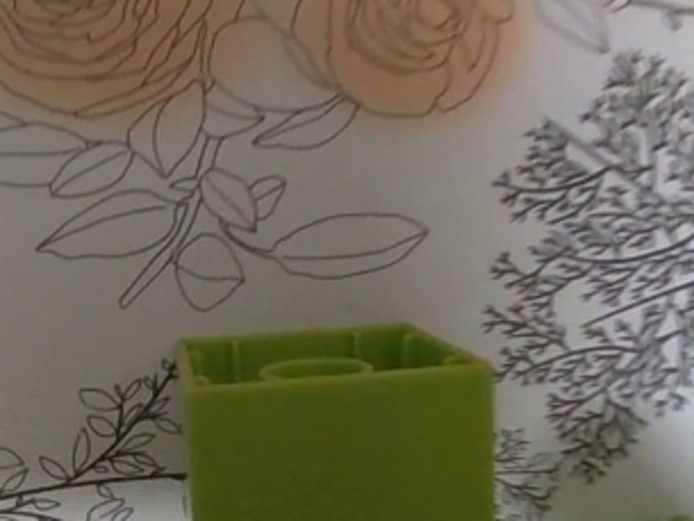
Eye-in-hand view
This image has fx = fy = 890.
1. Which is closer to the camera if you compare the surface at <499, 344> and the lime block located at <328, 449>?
Should be the lime block located at <328, 449>.
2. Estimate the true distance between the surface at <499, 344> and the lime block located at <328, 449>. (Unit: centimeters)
That's roughly 4.4 centimeters.
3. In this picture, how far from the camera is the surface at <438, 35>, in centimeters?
It's roughly 12.0 centimeters from the lens.
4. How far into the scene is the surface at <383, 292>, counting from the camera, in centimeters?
It's roughly 12.0 centimeters from the lens.
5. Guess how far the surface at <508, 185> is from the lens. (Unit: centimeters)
I'd say 12.3 centimeters.
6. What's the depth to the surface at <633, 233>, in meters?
Roughly 0.128 meters from the viewpoint.
